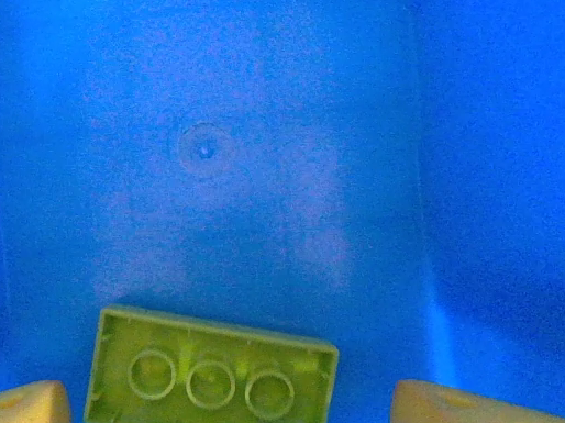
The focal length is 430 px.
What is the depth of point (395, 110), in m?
0.120
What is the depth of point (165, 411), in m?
0.110
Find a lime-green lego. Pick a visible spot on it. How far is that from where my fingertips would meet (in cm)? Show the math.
Where the fingertips would meet: pixel (229, 404), depth ≈ 9.3 cm
Lime-green lego: pixel (210, 382), depth ≈ 11.0 cm
Ahead = object depth - fingertip depth = 11.0 - 9.3 = 1.7 cm
Right of the fingertips ≈ -0.5 cm
Down from the fingertips ≈ 0.1 cm
Total distance = √(ahead² + right² + down²) = √(1.7² + (-0.5)² + 0.1²) = 1.8 cm
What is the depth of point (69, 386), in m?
0.123
